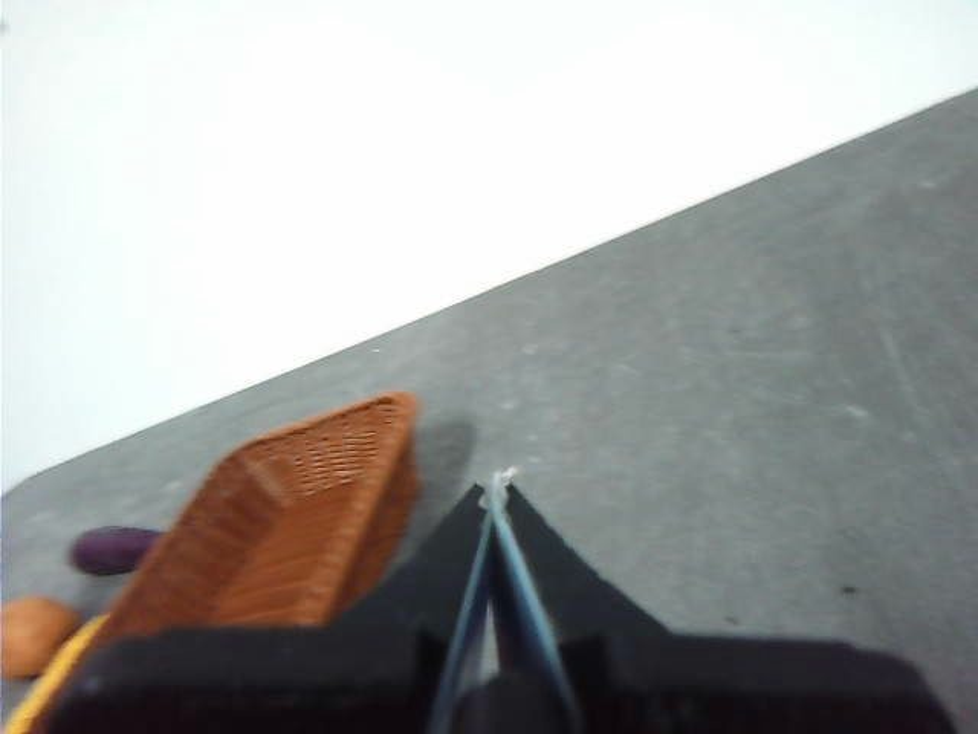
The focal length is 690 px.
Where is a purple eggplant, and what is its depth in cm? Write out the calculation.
Position in the image: (103, 551)
Edge pixels: (115, 526), (115, 574)
Apparent span = 574 - 526 = 48 px
True span ≈ 4.0 cm
Depth = focal length · true span / apparent span = 690 · 4.0 / 48 = 57.5 cm
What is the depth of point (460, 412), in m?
0.591
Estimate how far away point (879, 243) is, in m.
0.518
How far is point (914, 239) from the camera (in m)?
0.502
